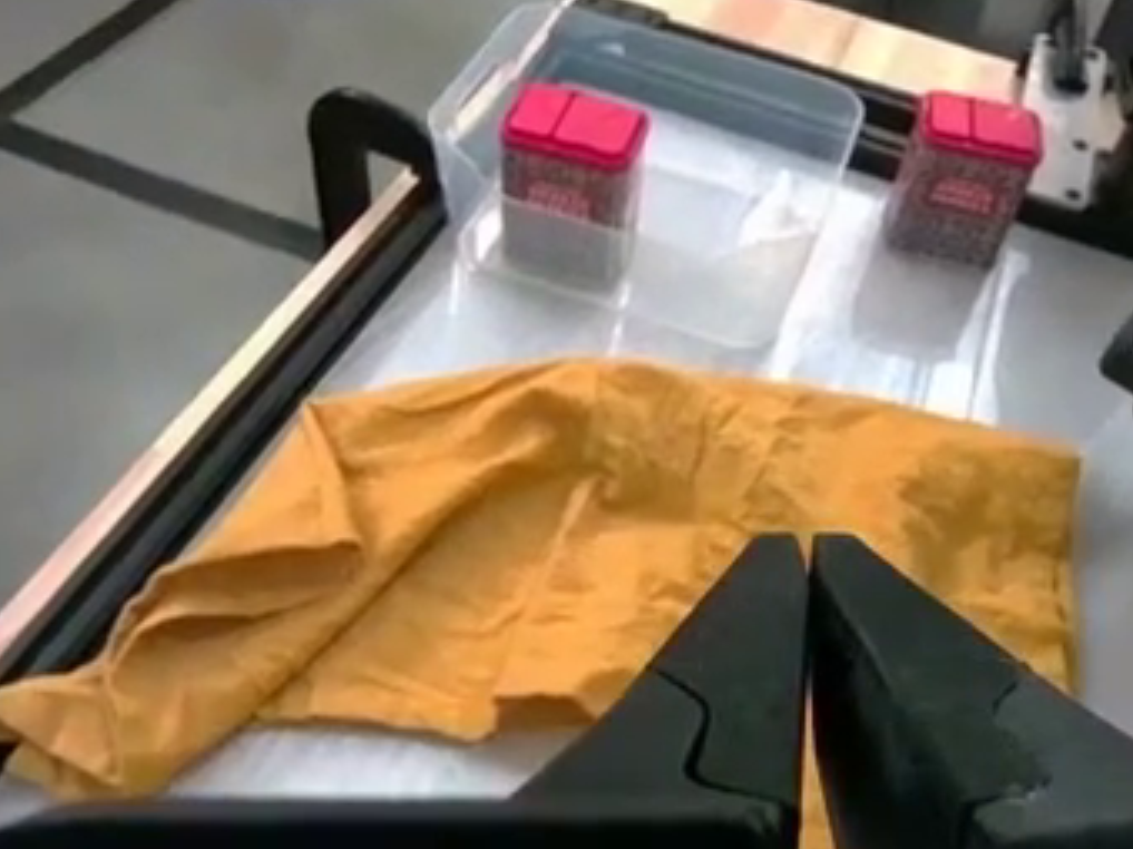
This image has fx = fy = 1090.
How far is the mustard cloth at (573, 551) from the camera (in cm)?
44.4
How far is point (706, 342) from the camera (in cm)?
55.1
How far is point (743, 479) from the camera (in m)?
0.468
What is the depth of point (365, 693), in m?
0.401
